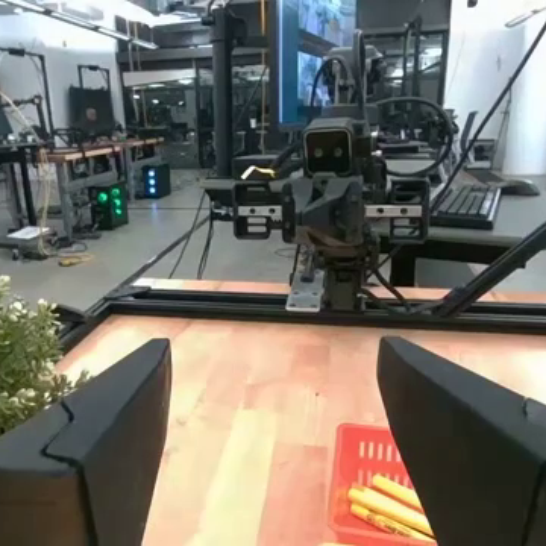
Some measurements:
gripper lateral delta to the orange tray at column 367, row 454 = 9.5 cm right
remaining fingertip advance to the orange tray at column 367, row 454 = 22.3 cm
the orange tray at column 367, row 454 vert. offset from the gripper axis, wrist cam = 21.1 cm down
